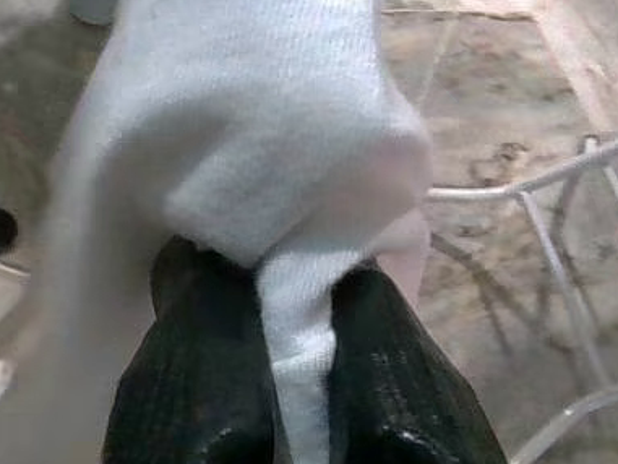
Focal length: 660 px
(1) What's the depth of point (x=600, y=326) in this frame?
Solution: 119.8 centimeters
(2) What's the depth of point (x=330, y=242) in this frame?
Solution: 7.5 centimeters
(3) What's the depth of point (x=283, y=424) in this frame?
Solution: 6.7 centimeters
